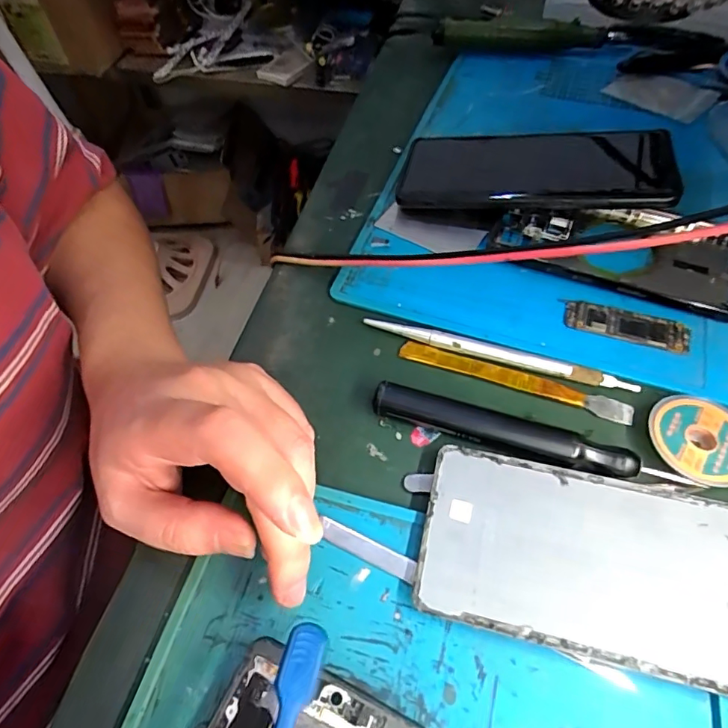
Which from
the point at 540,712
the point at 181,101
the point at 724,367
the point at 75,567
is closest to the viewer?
the point at 540,712

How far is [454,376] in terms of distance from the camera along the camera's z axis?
0.262 metres

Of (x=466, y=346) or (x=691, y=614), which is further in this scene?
(x=466, y=346)

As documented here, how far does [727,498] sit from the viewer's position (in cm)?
21.2

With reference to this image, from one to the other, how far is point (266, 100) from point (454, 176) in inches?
48.62

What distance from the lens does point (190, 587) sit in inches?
8.22

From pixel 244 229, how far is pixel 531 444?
1252 mm

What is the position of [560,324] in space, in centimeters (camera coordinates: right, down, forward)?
(11.0, -2.2, 27.4)

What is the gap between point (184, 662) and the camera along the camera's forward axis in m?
0.193

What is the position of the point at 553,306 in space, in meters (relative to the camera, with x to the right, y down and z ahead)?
(0.109, -0.033, 0.282)

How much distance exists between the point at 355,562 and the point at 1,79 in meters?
0.316

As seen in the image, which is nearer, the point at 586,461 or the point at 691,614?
the point at 691,614

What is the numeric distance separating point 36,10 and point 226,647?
1.072m

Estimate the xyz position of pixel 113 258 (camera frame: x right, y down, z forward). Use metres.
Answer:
(-0.165, -0.069, 0.322)

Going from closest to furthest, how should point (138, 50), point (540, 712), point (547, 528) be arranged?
point (540, 712) < point (547, 528) < point (138, 50)

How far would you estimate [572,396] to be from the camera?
0.250 m

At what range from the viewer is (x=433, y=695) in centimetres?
18.5

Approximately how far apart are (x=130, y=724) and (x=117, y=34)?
1062 mm

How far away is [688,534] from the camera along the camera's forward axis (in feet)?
0.676

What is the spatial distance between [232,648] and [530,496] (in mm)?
140

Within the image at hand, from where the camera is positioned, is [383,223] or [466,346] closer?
[466,346]

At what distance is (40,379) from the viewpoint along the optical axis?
0.832ft

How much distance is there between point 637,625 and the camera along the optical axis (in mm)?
188
